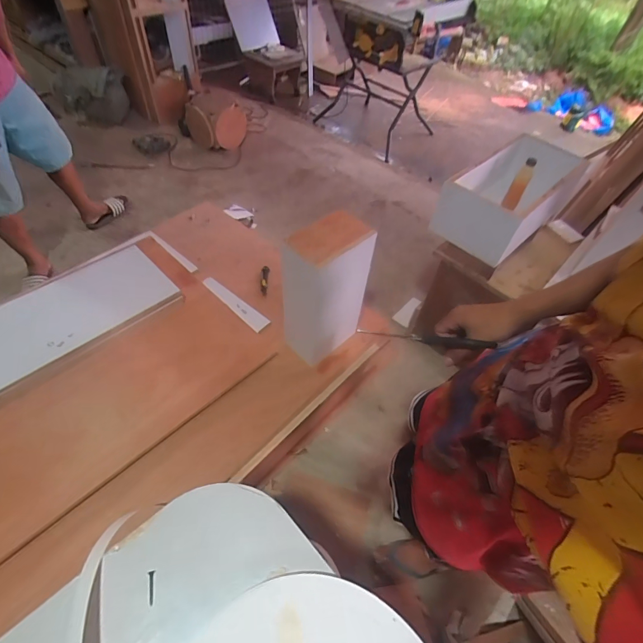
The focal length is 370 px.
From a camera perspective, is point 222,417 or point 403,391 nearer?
point 222,417

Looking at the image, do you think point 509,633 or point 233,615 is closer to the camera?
point 233,615

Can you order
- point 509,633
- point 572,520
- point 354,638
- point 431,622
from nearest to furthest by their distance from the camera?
point 572,520, point 354,638, point 431,622, point 509,633

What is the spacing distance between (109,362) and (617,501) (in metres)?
1.452

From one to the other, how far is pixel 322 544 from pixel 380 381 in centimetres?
64.4

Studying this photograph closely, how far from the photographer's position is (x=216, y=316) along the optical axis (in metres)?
1.525

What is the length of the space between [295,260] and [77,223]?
1623mm

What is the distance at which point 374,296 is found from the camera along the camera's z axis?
186.9 centimetres

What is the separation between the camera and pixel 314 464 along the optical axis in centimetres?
134.6

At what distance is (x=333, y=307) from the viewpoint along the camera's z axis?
4.299 ft

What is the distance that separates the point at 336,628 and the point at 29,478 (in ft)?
3.811

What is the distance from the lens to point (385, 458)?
1404 mm

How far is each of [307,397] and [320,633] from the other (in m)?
0.927

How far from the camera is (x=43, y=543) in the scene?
3.418 feet

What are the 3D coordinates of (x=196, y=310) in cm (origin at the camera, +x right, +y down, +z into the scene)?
(-51.0, -4.7, 152.5)

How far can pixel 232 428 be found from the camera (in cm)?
123.5

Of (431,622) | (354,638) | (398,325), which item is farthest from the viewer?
(398,325)

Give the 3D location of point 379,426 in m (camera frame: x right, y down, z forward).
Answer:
(0.228, 0.413, 1.472)

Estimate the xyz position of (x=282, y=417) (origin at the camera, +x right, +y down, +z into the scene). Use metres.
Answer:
(-0.132, 0.327, 1.265)

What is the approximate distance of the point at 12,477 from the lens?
1114 millimetres

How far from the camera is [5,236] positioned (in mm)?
1753

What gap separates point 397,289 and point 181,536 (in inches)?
64.76

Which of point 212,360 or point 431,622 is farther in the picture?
point 212,360
